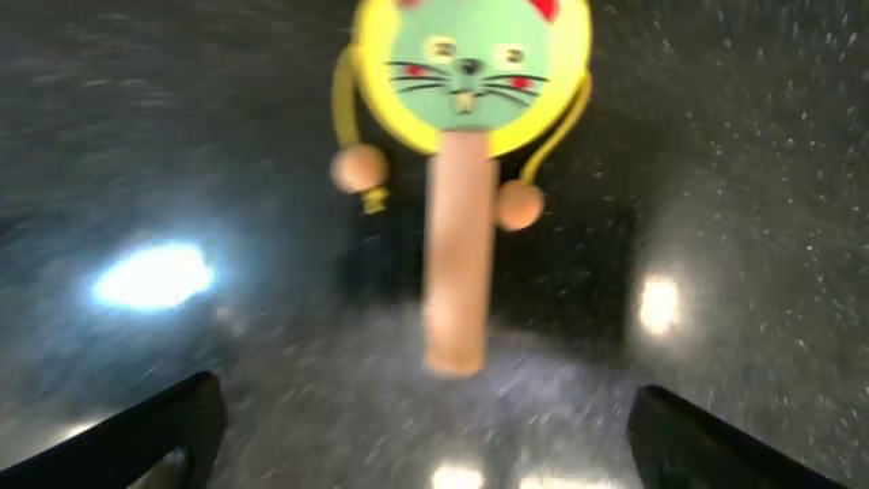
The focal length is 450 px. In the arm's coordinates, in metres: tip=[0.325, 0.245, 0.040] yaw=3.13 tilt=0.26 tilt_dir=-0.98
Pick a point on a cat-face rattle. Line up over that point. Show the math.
Cat-face rattle: pixel (462, 163)
Spot straight below the gripper: (440, 362)
Gap right in the picture ≈ 0.003 m
Gap up in the picture ≈ 0.048 m
Picture right, in the arm's axes = (cos(yaw), sin(yaw)) = (cos(3.13), sin(3.13)) = (-1.000, 0.012)
Picture up, in the arm's axes = (-sin(yaw), cos(yaw)) = (-0.012, -1.000)
Move = gap right · picture right + gap up · picture up = 0.003 · (-1.000, 0.012) + 0.048 · (-0.012, -1.000) = (-0.004, -0.048) m
Goal = tip + move = (0.325, 0.245) + (-0.004, -0.048) = (0.321, 0.197) m
Distance to move = √((-0.004)² + (-0.048)²) = 0.048 m
Lined up before the move (within 0.02 m)? 0.048 ≥ 0.02, so no
